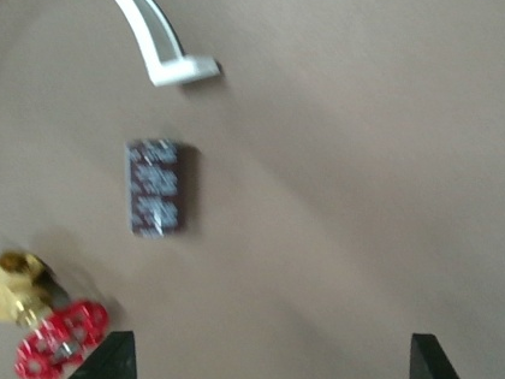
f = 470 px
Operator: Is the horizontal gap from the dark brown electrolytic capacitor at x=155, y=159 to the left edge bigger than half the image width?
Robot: no
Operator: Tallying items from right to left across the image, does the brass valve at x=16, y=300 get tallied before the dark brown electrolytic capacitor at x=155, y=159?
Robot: no
